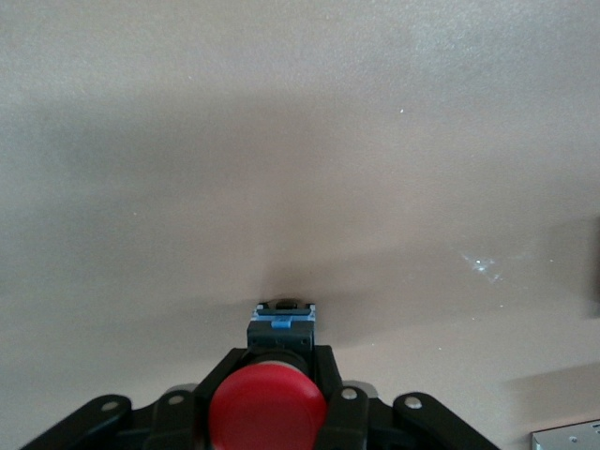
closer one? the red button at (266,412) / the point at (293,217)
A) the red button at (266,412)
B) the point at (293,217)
A
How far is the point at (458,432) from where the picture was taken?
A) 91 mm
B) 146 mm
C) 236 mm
A
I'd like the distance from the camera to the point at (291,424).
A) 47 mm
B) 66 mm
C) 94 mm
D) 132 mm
C
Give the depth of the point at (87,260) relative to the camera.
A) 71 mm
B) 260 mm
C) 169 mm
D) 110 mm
C
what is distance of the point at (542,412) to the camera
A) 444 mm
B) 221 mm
B
